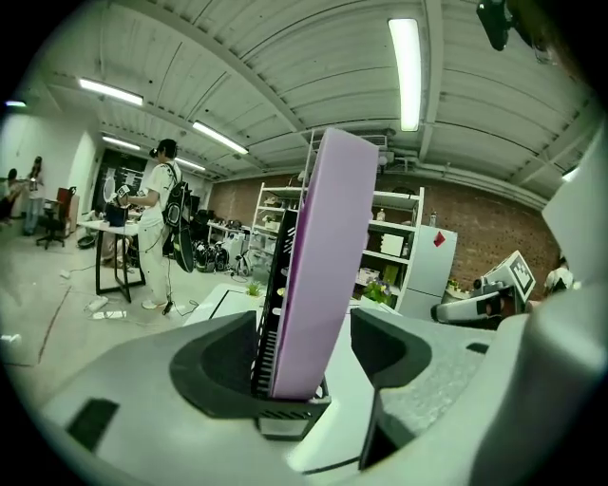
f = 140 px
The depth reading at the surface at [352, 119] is 180 centimetres.
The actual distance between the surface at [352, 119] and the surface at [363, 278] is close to 250 centimetres.
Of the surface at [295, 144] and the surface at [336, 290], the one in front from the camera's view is the surface at [336, 290].
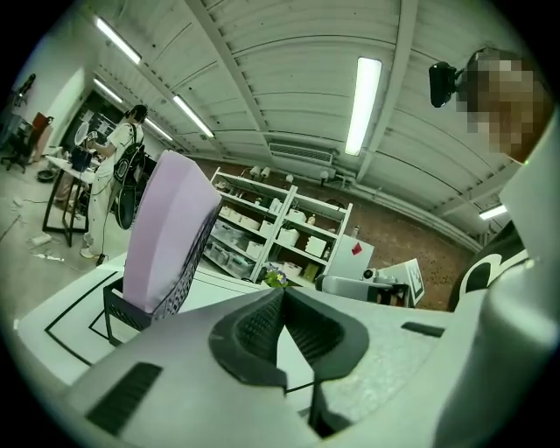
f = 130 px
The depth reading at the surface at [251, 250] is 218 centimetres.
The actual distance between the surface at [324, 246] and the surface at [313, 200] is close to 79 centimetres.
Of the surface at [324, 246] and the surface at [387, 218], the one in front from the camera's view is the surface at [324, 246].
